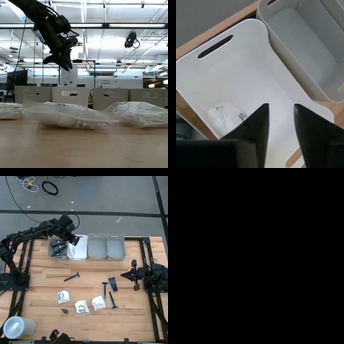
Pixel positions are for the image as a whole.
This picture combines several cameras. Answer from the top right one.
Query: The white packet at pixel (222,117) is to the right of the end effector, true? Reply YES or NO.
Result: NO
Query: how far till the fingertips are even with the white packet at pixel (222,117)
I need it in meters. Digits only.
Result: 0.053
